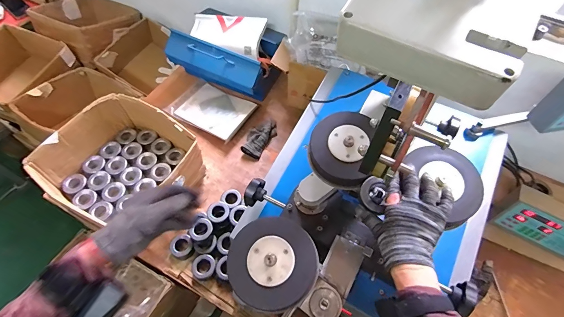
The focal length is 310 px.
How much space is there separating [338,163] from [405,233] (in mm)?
158

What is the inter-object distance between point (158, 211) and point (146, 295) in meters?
0.725

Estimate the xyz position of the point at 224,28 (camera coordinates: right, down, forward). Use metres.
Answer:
(-0.199, -0.449, 1.065)

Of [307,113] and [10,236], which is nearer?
[307,113]

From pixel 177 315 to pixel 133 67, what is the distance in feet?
3.471

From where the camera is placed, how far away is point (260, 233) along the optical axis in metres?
0.490

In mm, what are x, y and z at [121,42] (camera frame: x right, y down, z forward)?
(-668, -485, 1298)

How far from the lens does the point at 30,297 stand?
14.13 inches

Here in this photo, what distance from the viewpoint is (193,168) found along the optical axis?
872 millimetres

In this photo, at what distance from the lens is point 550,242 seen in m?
0.836

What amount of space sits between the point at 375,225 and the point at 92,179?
824 millimetres

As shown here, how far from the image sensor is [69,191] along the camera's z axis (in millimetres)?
909

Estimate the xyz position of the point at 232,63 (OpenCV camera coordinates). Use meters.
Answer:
(-0.161, -0.312, 1.011)

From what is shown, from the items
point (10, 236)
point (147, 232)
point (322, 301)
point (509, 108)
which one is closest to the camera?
point (147, 232)

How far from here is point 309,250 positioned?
0.480 meters

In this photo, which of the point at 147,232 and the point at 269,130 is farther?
the point at 269,130

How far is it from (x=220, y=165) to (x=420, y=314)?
743mm

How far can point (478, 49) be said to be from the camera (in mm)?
184

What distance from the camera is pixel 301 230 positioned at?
0.489m

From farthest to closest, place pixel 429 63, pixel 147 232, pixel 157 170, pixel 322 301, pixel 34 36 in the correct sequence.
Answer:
pixel 34 36 → pixel 157 170 → pixel 322 301 → pixel 147 232 → pixel 429 63

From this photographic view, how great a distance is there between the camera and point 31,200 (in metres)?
1.627

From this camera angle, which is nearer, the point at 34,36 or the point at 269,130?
the point at 269,130

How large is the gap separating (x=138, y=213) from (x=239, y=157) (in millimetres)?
623
